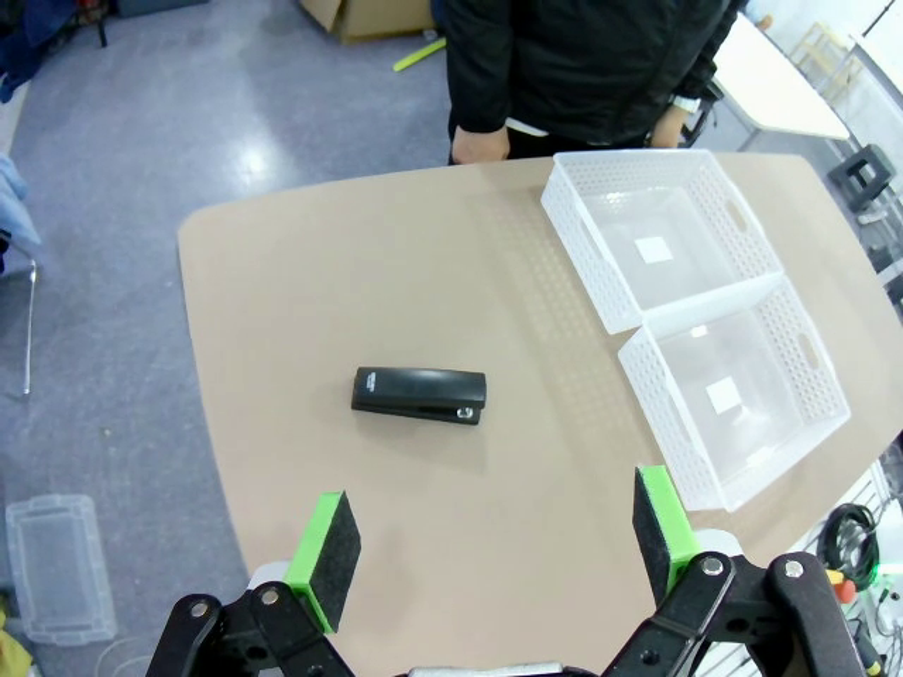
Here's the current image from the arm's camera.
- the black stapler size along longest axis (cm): 11
